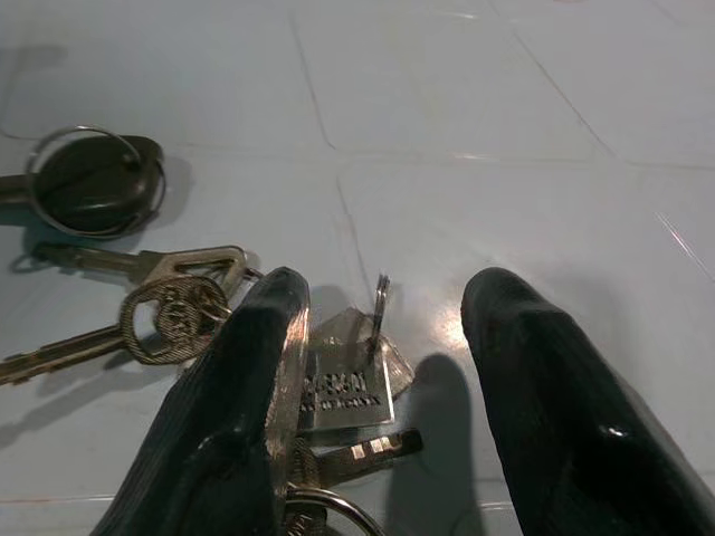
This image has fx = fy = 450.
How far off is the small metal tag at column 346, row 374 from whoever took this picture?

0.105 metres.

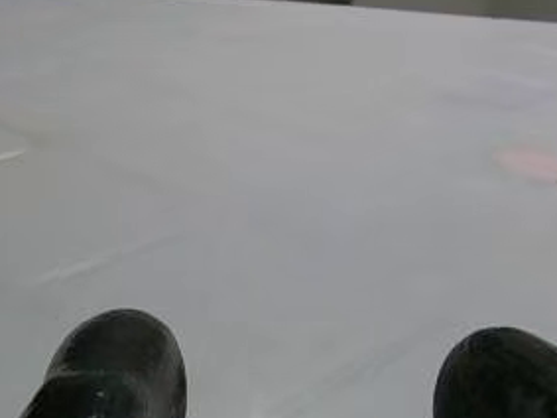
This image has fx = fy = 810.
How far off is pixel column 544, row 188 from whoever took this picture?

0.419 metres.

